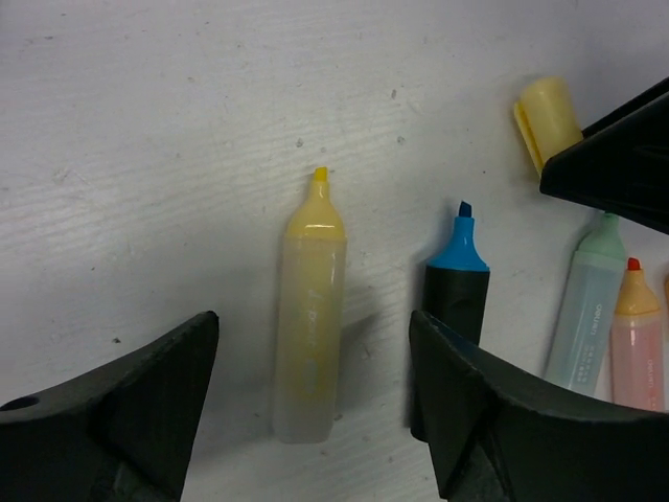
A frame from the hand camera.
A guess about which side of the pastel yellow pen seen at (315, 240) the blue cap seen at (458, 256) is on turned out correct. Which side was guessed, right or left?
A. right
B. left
A

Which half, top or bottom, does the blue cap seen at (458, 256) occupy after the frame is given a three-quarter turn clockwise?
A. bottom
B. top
B

